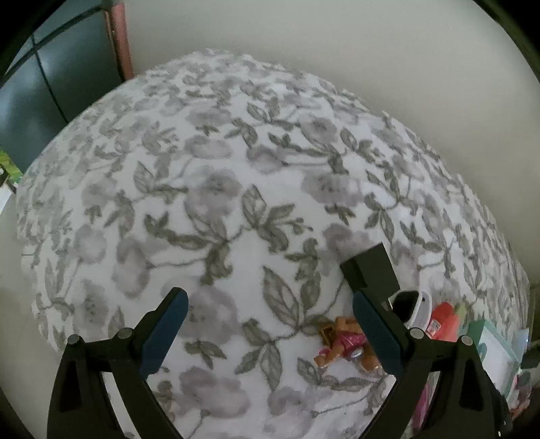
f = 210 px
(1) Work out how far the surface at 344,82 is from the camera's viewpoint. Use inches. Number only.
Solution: 14.1
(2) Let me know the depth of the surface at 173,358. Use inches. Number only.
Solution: 5.6
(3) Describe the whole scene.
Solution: A pale cloth printed with grey flowers and leaves covers most of the view. A small group of objects, including a black block and some pink, orange and red items, sits toward the lower right. Two dark gripper fingers reach in from the bottom edge.
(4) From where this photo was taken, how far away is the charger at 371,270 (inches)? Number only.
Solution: 6.4
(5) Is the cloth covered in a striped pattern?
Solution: No, the cloth has a pattern of flowers and leaves.
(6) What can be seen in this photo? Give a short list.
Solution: Floral cloth, black block, small colorful items, dark gripper fingers
